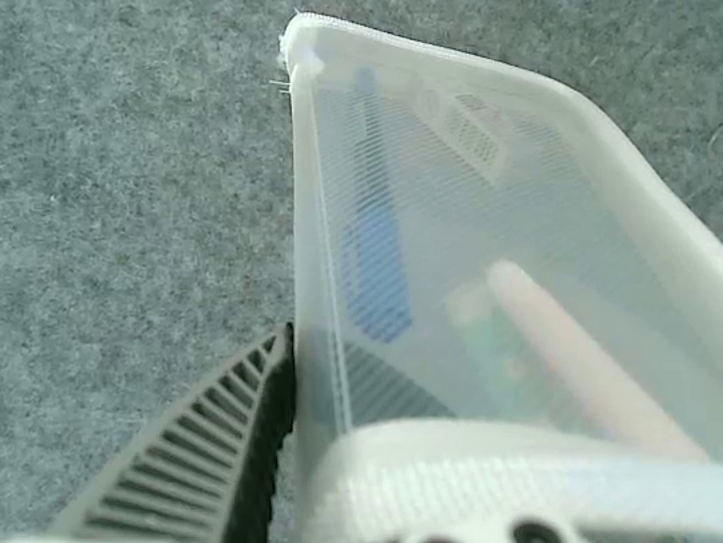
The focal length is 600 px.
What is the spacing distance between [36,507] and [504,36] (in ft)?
0.83

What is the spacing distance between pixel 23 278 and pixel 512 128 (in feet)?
0.64

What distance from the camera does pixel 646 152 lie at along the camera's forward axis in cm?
25.1

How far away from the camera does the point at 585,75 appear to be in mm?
247

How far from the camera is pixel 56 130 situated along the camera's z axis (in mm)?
222

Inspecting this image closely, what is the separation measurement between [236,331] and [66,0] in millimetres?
135

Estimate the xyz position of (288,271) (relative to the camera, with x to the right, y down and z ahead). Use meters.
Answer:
(-0.028, 0.000, 0.235)

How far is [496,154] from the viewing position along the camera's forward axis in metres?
0.23

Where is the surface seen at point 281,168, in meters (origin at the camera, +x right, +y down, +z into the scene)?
(-0.031, -0.040, 0.233)

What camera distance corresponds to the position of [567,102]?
248mm

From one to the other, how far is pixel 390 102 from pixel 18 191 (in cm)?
14.2

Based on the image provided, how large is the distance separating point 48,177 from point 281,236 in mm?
87

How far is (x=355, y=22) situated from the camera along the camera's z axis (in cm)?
23.6

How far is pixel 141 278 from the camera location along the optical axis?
0.746 ft

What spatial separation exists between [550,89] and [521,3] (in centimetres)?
3.6

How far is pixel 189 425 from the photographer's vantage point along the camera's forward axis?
95 millimetres

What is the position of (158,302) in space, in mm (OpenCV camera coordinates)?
(-77, 12, 229)

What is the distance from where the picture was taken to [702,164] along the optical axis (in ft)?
0.83
